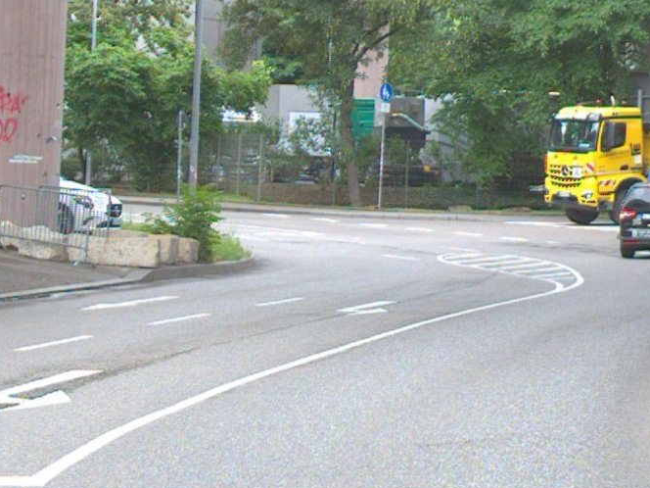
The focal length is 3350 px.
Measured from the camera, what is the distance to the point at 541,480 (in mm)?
17645

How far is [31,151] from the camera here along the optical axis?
57.3 metres

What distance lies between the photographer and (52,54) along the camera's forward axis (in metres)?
57.4

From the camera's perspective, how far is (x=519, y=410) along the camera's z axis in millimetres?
22941

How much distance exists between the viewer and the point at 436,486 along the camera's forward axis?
17287 mm

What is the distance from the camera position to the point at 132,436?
20498 mm

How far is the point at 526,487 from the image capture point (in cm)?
1717
